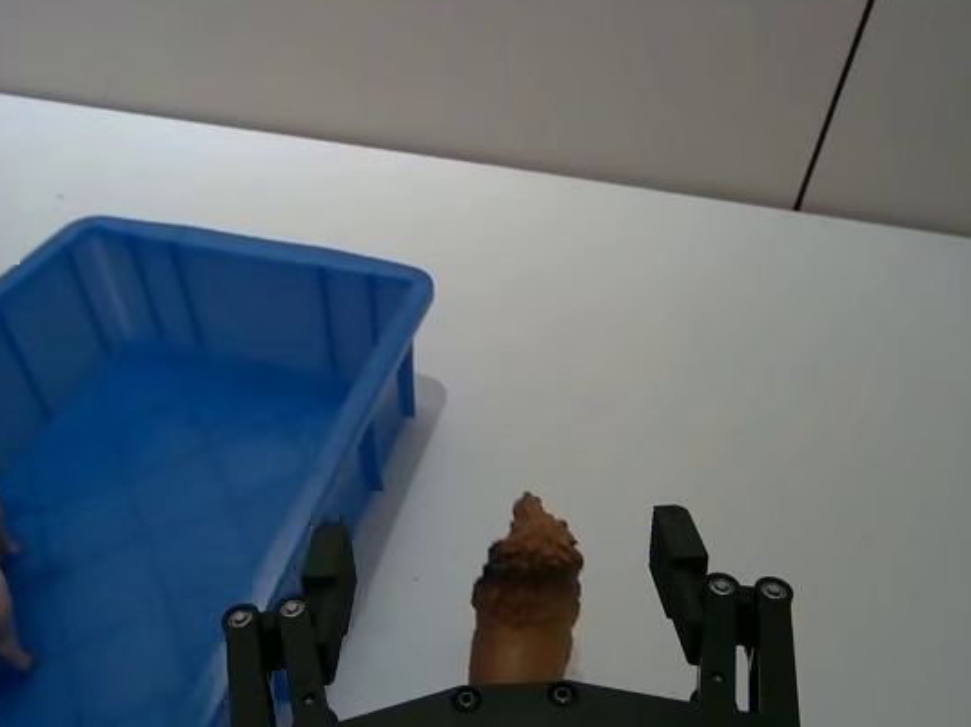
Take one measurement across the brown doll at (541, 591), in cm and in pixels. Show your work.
Actual size ≈ 3.3 cm
Endpoints: (475, 586), (580, 594)
Size in pixels = √((580 - 475)² + (594 - 586)²) = 105 px
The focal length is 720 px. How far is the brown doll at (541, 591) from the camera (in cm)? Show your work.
Distance from the camera = focal length · actual size / size in pixels = 720 · 3.3 / 105 = 22.6 cm
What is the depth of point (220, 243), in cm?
32.7
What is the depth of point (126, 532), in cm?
28.7
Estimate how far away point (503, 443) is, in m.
0.34
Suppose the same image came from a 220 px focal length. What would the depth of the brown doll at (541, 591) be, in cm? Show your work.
Distance from the camera = focal length · actual size / size in pixels = 220 · 3.3 / 105 = 6.9 cm
